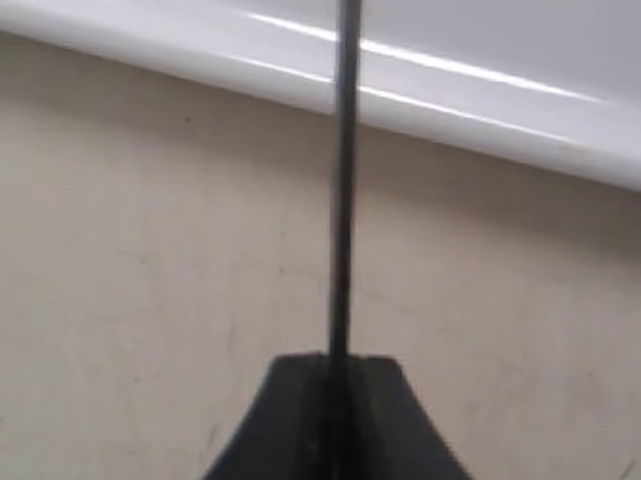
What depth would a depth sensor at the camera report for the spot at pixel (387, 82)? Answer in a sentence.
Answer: I'd say 185 millimetres.
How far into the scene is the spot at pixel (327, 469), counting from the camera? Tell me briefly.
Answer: Approximately 102 millimetres.
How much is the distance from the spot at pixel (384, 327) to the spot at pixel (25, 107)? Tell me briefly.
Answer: ~88 millimetres
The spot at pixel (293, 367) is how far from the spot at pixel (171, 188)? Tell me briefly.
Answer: About 90 millimetres, straight-line.
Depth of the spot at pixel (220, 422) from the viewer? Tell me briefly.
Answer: About 193 millimetres.
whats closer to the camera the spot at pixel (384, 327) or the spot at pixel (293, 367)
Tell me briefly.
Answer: Should be the spot at pixel (293, 367).
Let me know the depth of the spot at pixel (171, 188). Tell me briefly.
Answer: About 194 millimetres from the camera.
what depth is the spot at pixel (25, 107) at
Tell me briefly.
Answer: Somewhere near 196 millimetres.
